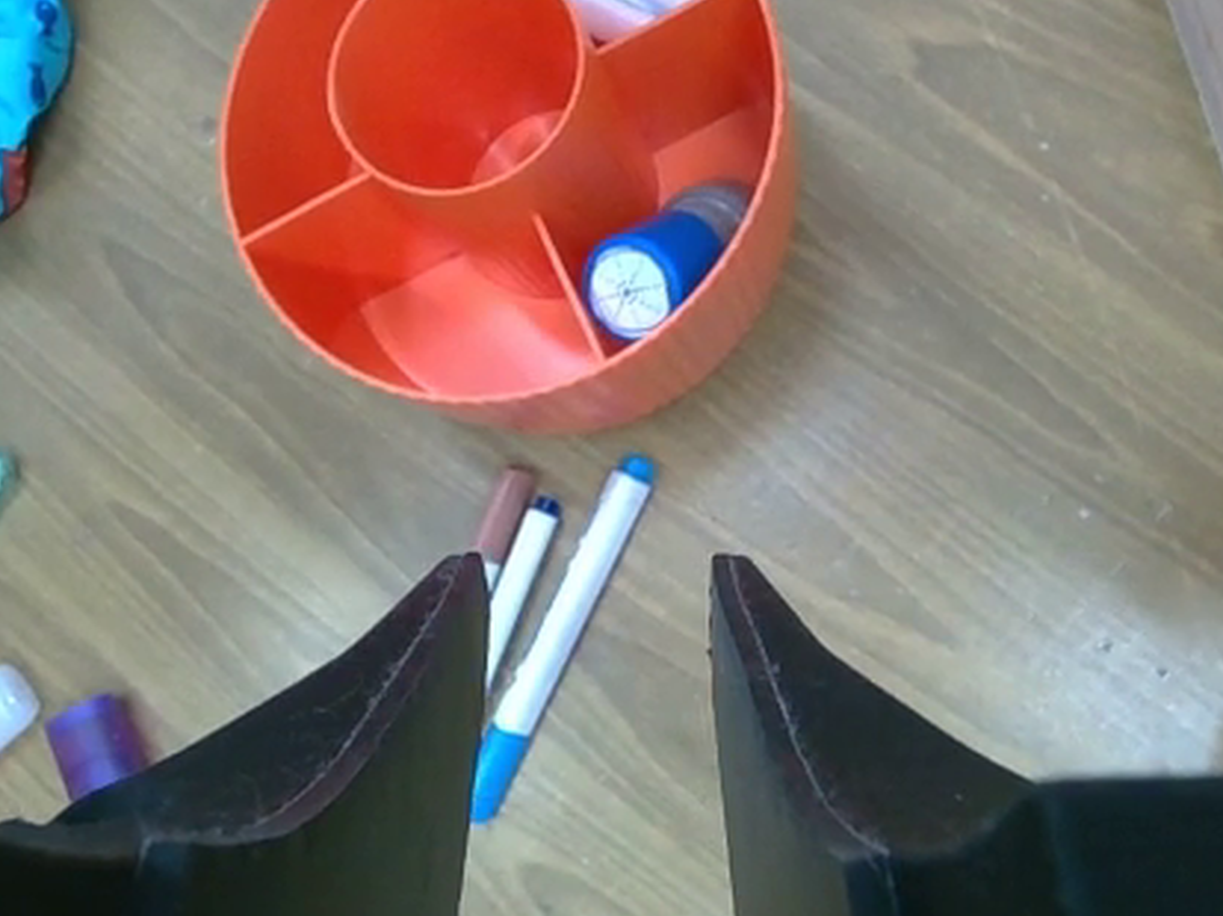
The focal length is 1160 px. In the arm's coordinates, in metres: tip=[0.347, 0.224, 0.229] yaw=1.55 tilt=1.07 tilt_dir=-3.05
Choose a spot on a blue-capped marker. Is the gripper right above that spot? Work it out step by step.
Blue-capped marker: at (642, 279)
Going straight down, the gripper lands at: (762, 621)
Offset right in the image ≈ -0.018 m
Offset up in the image ≈ 0.080 m
Image right, in the arm's axes = (cos(yaw), sin(yaw)) = (cos(1.55), sin(1.55)) = (0.021, 1.000)
Image up, in the arm's axes = (-sin(yaw), cos(yaw)) = (-1.000, 0.021)
Move = offset right × image right + offset up × image up = -0.018 × (0.021, 1.000) + 0.080 × (-1.000, 0.021) = (-0.080, -0.016) m
Goal = tip + move = (0.347, 0.224) + (-0.080, -0.016) = (0.267, 0.208) m
Distance to move = √((-0.080)² + (-0.016)²) = 0.082 m
Lined up (within 0.02 m)? 0.082 ≥ 0.02, so no
